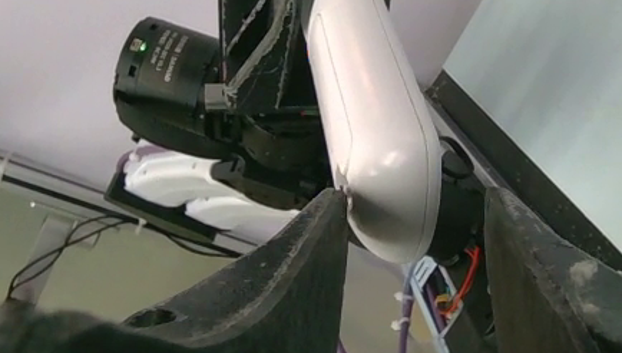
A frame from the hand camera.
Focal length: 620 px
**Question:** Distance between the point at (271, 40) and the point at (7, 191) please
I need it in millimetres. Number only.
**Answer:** 621

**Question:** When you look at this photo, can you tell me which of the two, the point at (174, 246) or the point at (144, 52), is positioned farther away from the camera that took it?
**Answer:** point at (174, 246)

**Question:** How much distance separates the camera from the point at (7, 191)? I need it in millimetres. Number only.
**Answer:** 743

